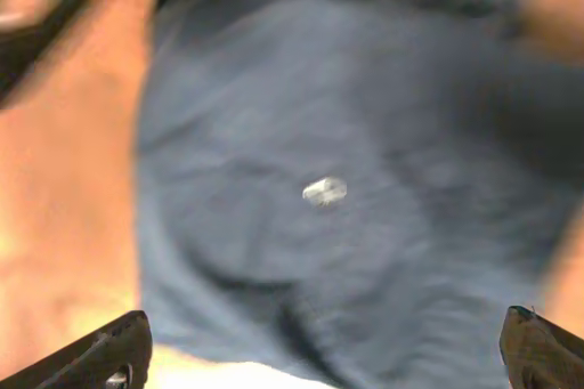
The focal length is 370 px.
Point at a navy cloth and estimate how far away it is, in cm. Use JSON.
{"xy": [367, 95], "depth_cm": 23.3}
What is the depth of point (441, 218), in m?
0.218
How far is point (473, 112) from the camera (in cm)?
21.1
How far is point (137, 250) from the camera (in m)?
0.300
